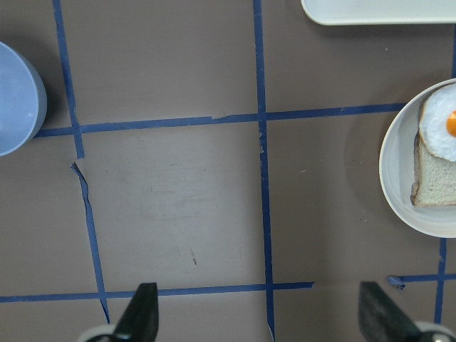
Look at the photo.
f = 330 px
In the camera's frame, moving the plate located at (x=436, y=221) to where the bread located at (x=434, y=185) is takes 0.014 m left, 0.048 m up and 0.020 m back.
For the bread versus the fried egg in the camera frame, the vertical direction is down.
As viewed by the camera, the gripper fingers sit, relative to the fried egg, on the left.
